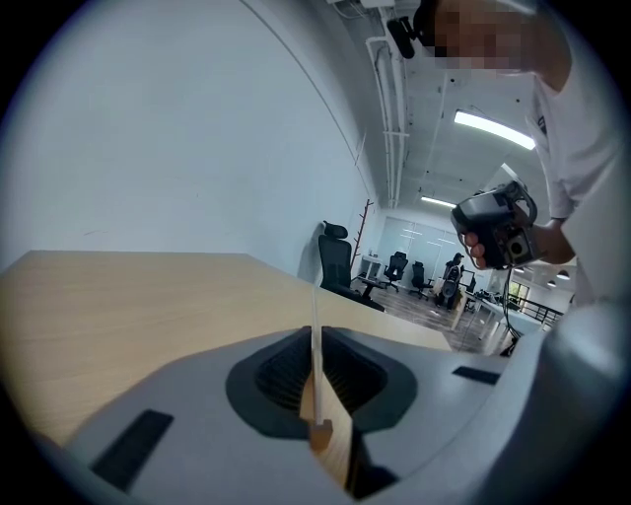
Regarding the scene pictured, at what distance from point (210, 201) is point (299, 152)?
0.729m

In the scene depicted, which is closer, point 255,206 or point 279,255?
point 255,206

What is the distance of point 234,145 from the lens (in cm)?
56.8

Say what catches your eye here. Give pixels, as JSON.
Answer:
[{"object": "card", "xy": [315, 326]}]

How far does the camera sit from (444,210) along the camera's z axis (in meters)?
4.047

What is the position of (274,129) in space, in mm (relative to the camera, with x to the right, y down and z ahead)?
(-245, -736, 720)

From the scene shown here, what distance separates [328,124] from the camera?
1.142m

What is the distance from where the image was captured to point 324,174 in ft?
4.397

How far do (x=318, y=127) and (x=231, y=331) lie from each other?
58.01 inches

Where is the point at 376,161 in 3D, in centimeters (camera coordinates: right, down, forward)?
(133.1, -201.9, 283.6)

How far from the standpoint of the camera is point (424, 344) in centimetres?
32.8

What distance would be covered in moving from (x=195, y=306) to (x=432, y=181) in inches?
222.49

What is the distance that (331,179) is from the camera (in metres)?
1.489

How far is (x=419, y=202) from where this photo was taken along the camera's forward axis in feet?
14.349

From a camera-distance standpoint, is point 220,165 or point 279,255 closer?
point 220,165

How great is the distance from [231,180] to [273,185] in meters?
0.294

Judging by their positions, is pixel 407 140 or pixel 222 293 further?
pixel 407 140

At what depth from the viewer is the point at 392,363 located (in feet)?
0.207
